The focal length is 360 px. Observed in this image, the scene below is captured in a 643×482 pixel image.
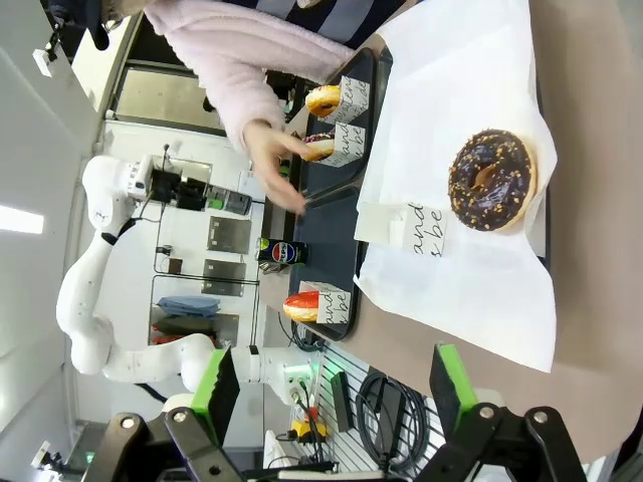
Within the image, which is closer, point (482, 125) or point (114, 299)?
point (482, 125)

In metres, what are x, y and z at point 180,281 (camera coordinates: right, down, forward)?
(-1.127, 0.266, 2.739)

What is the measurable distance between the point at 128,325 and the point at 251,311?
1025 mm

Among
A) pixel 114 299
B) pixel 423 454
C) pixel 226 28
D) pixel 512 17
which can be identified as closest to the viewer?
pixel 512 17

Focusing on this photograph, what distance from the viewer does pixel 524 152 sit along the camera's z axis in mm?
258

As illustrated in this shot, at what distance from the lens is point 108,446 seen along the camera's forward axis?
75 millimetres

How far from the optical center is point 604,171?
22.0 cm

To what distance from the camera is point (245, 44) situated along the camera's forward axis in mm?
699

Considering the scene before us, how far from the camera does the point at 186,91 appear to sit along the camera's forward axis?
10.080ft

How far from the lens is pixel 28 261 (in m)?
1.750

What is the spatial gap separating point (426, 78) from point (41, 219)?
2435 mm

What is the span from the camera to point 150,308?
261.8 centimetres

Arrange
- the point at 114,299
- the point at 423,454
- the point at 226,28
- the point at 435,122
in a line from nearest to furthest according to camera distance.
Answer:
the point at 435,122 < the point at 423,454 < the point at 226,28 < the point at 114,299

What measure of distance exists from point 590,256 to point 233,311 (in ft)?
9.360

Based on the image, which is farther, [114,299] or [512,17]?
[114,299]

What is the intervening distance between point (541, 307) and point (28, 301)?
2.557 m

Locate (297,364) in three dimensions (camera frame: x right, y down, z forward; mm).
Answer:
(-74, 353, 1069)

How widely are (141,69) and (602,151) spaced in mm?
3691

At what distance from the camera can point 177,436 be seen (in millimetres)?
81

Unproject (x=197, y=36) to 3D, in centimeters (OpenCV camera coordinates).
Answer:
(-27.6, -46.9, 67.9)

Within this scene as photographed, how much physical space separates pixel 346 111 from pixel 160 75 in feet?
10.366

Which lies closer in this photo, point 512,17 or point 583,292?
point 583,292

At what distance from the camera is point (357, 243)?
586mm
